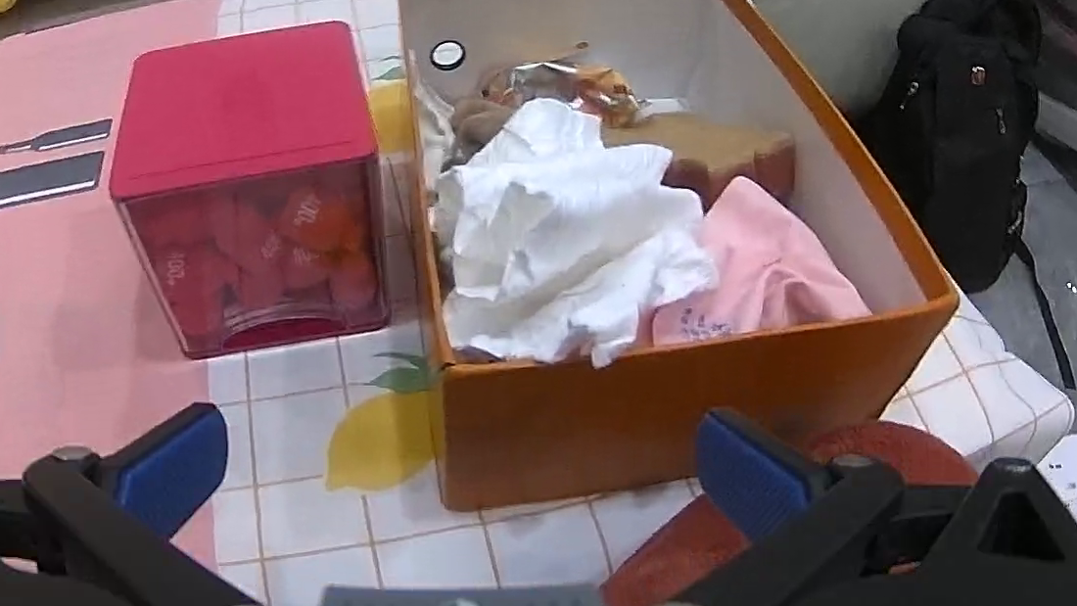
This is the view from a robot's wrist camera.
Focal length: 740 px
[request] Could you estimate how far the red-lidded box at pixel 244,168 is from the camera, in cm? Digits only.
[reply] 29.1
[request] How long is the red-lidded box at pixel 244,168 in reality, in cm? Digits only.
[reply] 16.1
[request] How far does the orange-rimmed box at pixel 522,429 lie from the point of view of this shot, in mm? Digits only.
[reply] 259
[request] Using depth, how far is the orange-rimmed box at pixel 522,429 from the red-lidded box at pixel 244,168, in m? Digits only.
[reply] 0.151
